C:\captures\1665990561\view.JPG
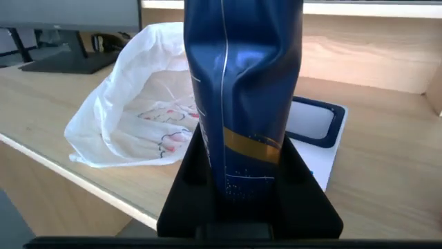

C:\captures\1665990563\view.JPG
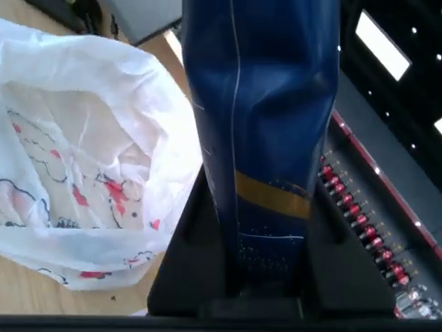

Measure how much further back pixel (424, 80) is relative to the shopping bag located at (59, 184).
235 cm
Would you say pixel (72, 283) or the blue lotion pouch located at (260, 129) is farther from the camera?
pixel (72, 283)
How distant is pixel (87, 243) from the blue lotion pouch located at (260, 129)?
25 cm
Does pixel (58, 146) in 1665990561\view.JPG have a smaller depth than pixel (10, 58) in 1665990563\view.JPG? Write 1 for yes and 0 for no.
0
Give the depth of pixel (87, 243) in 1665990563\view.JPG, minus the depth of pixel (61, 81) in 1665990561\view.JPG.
-33 cm
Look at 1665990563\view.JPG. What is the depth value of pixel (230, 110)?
5 cm
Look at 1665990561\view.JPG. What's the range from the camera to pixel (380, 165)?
30 cm
